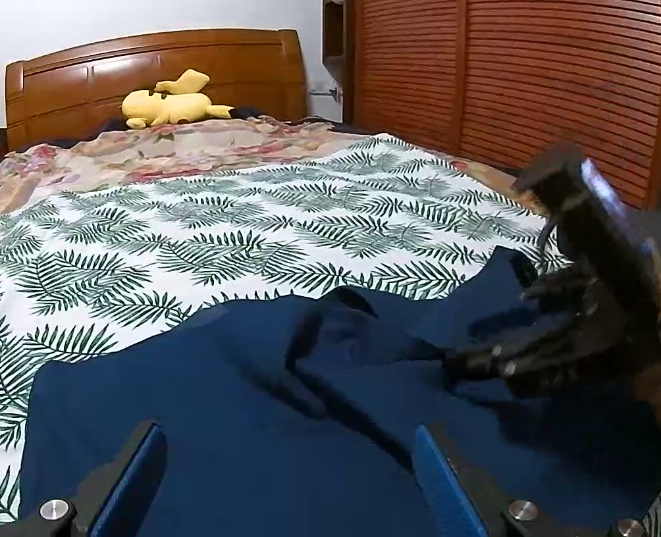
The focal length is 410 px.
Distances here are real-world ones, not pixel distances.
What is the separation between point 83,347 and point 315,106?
195.3 cm

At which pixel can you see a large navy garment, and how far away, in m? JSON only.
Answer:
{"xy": [272, 516], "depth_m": 0.180}

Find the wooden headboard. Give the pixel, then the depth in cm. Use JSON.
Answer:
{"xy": [153, 76], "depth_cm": 155.8}

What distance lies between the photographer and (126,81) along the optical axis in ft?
4.93

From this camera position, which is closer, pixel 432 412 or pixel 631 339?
pixel 631 339

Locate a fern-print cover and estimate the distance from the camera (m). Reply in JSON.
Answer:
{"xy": [113, 253], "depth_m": 0.522}

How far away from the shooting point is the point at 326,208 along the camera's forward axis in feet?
2.33

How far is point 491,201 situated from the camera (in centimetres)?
76.1

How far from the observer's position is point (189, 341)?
306 millimetres

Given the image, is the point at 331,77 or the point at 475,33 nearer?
the point at 475,33

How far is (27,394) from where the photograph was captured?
26.3cm

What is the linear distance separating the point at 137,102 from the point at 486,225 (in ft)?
4.72

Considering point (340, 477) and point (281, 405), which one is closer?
point (340, 477)

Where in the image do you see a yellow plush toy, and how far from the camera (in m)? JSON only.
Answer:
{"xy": [167, 108], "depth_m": 1.473}

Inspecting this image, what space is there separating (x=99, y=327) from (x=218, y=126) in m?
1.25

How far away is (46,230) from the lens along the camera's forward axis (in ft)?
2.00

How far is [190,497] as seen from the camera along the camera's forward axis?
0.19 meters

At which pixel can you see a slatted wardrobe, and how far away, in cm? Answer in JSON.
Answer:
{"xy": [529, 47], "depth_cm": 88.5}

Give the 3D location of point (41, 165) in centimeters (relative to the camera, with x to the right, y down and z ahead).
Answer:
(-99.2, -40.7, 113.7)

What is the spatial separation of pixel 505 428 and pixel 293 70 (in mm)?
1997

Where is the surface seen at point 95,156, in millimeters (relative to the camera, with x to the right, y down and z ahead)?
(-783, -410, 1186)

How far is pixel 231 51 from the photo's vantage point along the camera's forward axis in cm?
170.0
